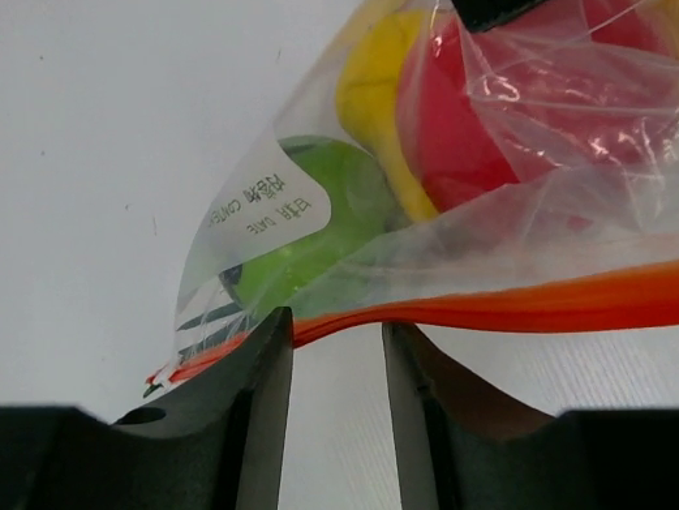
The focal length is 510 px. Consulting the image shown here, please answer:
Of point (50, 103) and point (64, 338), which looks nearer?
point (64, 338)

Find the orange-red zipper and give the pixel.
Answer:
(581, 300)

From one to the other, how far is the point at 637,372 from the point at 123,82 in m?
0.420

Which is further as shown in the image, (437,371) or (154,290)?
(154,290)

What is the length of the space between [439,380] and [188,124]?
13.61 inches

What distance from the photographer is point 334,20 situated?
361 millimetres

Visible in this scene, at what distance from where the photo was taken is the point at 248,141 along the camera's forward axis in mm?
366

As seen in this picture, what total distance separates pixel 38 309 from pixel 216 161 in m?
0.189

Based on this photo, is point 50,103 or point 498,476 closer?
point 498,476

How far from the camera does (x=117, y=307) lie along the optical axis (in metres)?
0.377

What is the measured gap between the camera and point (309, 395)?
31.5 cm

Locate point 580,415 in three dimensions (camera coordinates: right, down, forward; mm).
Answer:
(18, 12, 38)

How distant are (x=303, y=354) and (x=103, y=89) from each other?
0.930ft

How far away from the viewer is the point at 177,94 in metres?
0.396

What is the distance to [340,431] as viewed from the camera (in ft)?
1.000

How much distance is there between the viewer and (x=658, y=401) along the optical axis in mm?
254

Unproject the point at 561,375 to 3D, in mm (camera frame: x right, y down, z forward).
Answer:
(120, 65, 271)

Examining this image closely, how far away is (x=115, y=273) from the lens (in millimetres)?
384
